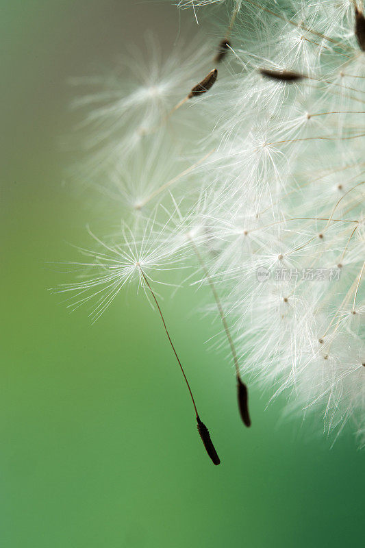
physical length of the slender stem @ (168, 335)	12 mm.
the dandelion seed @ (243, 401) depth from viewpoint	33 mm.
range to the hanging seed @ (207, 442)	35 mm.
